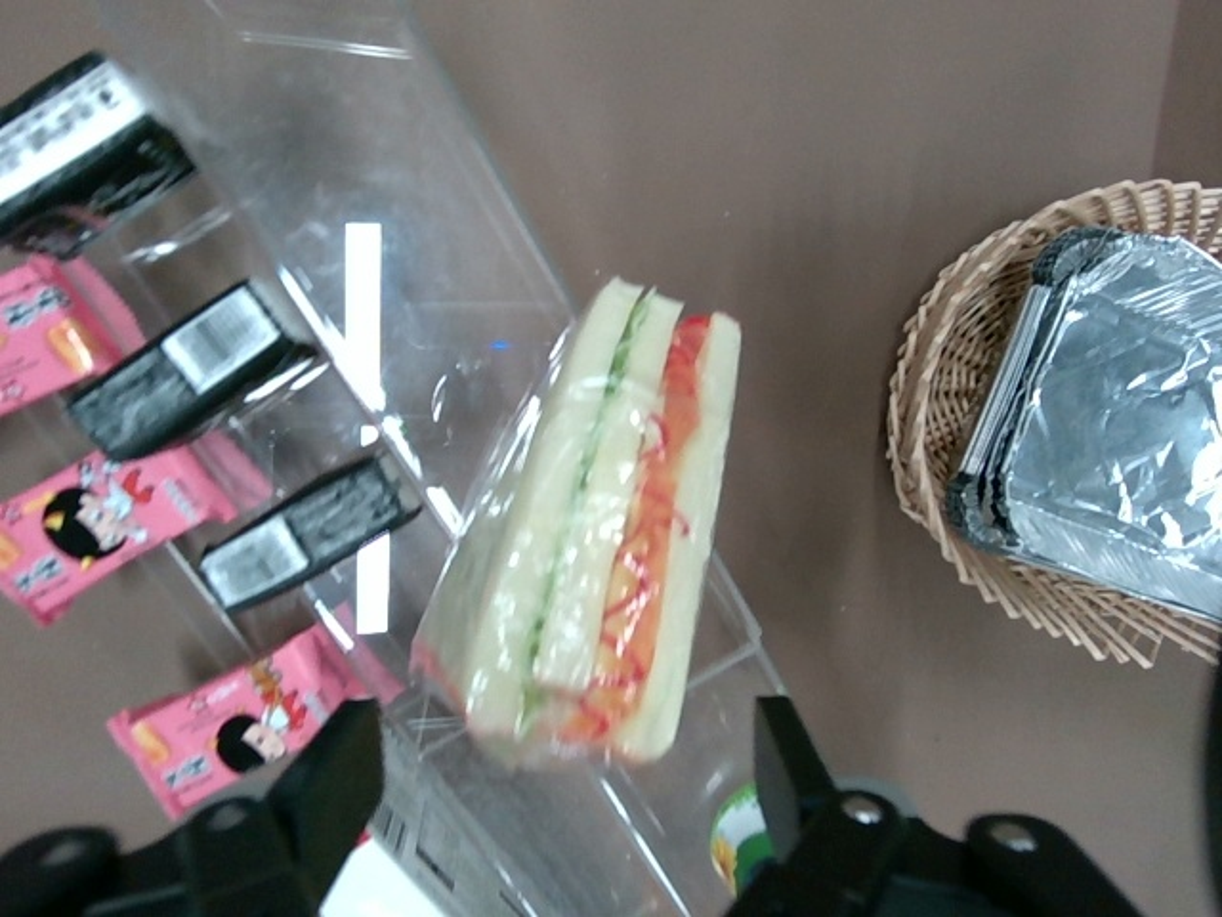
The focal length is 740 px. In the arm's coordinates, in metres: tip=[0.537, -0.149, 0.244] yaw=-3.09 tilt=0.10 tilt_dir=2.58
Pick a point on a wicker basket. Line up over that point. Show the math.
Wicker basket: at (1051, 600)
Going straight down, the gripper lands at: (573, 711)
Offset right in the image ≈ 0.255 m
Offset up in the image ≈ -0.069 m, after correcting for the viewing angle (in raw pixels, the point is above the landing spot)
Image right, in the arm's axes = (cos(yaw), sin(yaw)) = (cos(-3.09), sin(-3.09)) = (-0.999, -0.052)
Image up, in the arm's axes = (-sin(yaw), cos(yaw)) = (0.052, -0.999)
Move = offset right × image right + offset up × image up = 0.255 × (-0.999, -0.052) + (-0.069) × (0.052, -0.999) = (-0.258, 0.056) m
Target = tip + move = (0.537, -0.149) + (-0.258, 0.056) = (0.279, -0.093) m
Distance to move = √((-0.258)² + 0.056²) = 0.264 m
Lined up already (within 0.02 m)? 0.264 ≥ 0.02, so no
